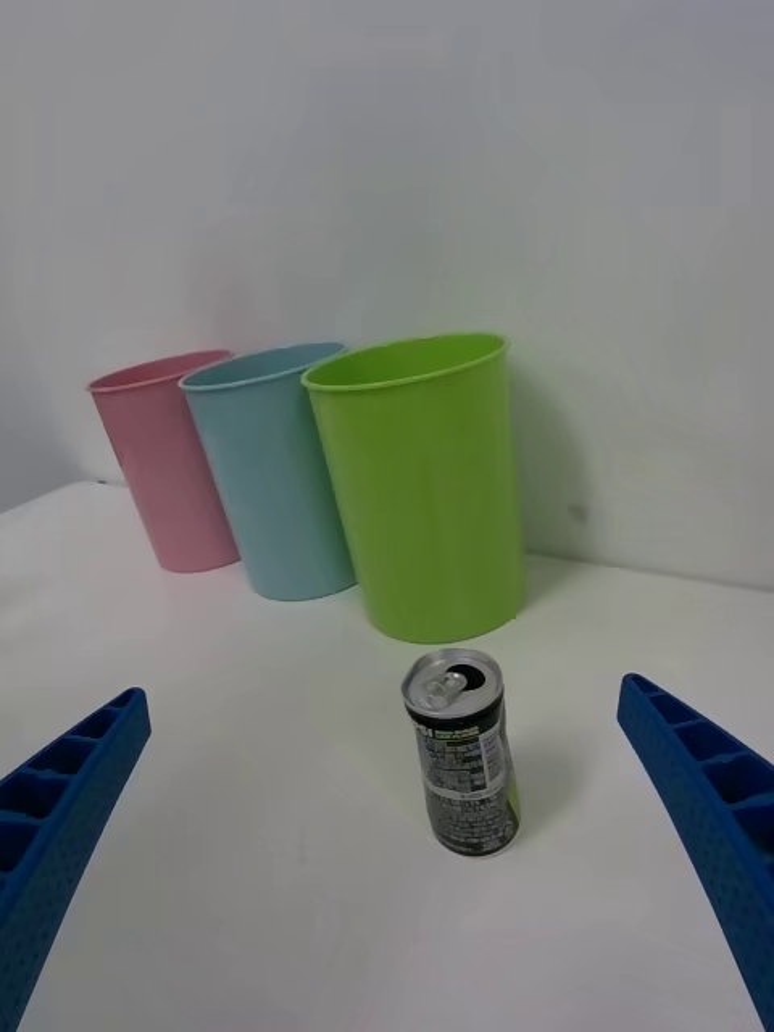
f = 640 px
[INFO] the can breadth: 2 in
[INFO] the can maximum length: 4 in
